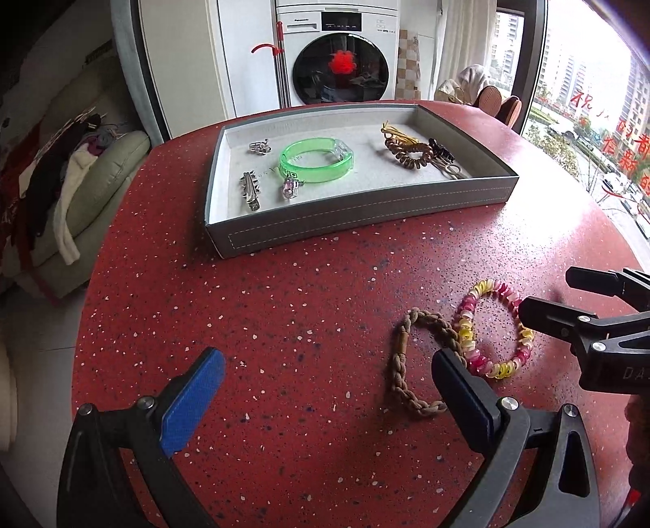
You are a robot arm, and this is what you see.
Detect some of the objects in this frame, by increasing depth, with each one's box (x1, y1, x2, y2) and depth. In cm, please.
- colorful beaded bracelet: [455, 279, 534, 379]; 11.9 cm
- brown braided hair tie: [390, 307, 466, 418]; 13.5 cm
- gray shallow box: [205, 103, 518, 258]; 16.2 cm
- silver hair clip: [282, 172, 304, 199]; 20.3 cm
- silver hair clip: [240, 171, 260, 212]; 21.1 cm
- green plastic bracelet: [280, 138, 353, 183]; 23.0 cm
- brown braided hair tie: [385, 138, 433, 169]; 23.4 cm
- silver hair clip: [249, 139, 272, 156]; 26.4 cm
- brown chair: [473, 85, 502, 117]; 63.2 cm

